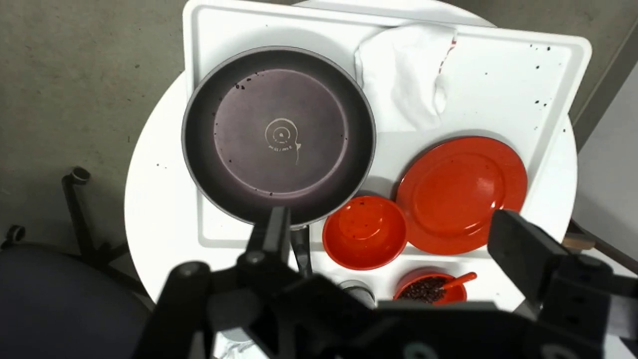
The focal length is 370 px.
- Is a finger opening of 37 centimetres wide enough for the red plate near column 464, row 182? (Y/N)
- Y
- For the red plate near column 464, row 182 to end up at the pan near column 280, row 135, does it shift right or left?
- left
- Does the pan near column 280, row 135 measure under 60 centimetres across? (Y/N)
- Y
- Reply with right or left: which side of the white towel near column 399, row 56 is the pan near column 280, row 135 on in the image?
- left
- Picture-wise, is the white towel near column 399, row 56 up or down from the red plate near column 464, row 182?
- up
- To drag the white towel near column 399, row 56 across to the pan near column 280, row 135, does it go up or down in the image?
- down
